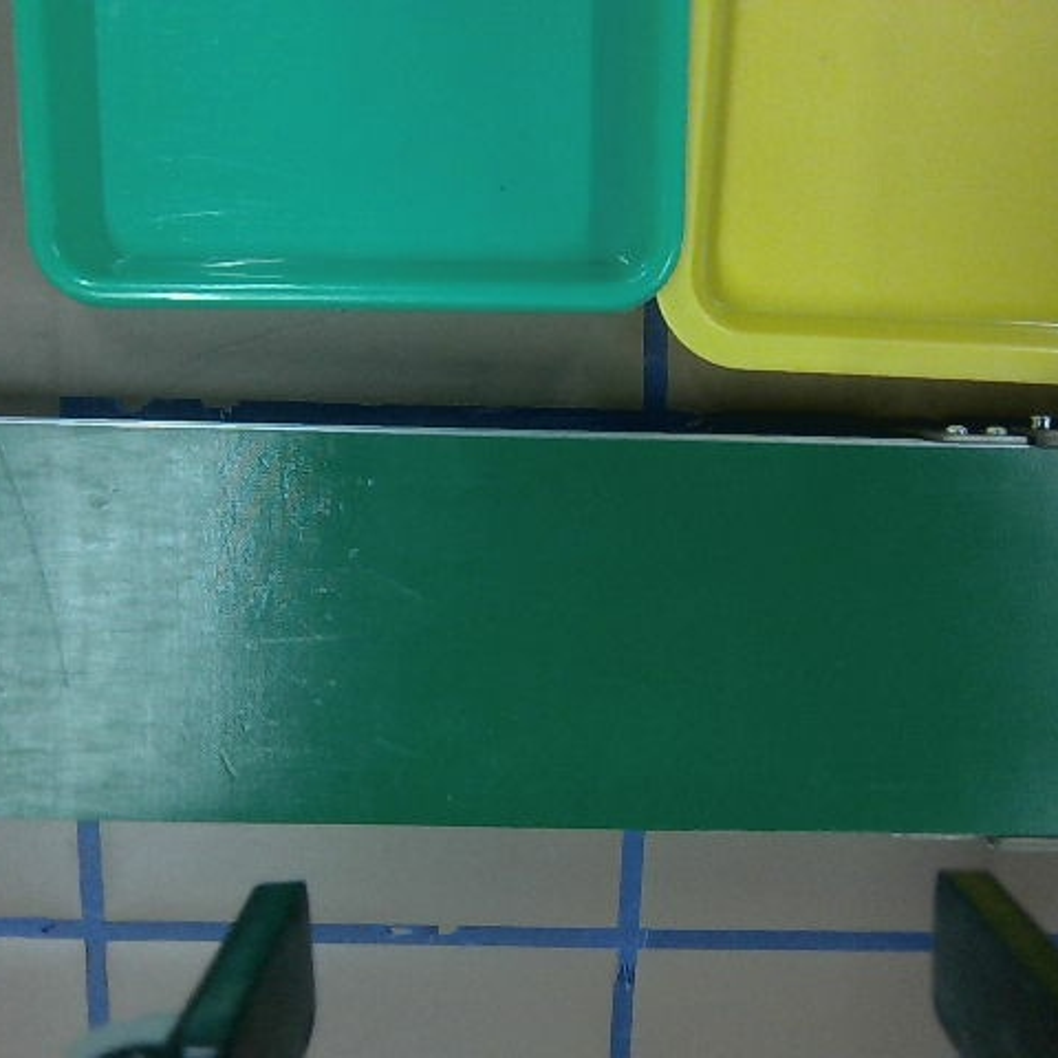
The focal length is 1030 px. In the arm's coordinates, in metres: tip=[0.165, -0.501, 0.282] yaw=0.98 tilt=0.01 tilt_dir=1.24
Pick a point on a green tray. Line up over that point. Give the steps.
Green tray: at (239, 153)
Where the gripper would land: (566, 624)
Error right in the image ≈ -0.123 m
Error up in the image ≈ 0.182 m
Image right, in the arm's axes = (cos(yaw), sin(yaw)) = (cos(0.98), sin(0.98)) = (0.557, 0.830)
Image up, in the arm's axes = (-sin(yaw), cos(yaw)) = (-0.830, 0.557)
Move = error right · image right + error up · image up = -0.123 · (0.557, 0.830) + 0.182 · (-0.830, 0.557) = (-0.220, -0.001) m
Goal = tip + move = (0.165, -0.501) + (-0.220, -0.001) = (-0.055, -0.502) m
Length of the move = √((-0.220)² + (-0.001)²) = 0.220 m
Lined up before the move (within 0.02 m)? 0.220 ≥ 0.02, so no
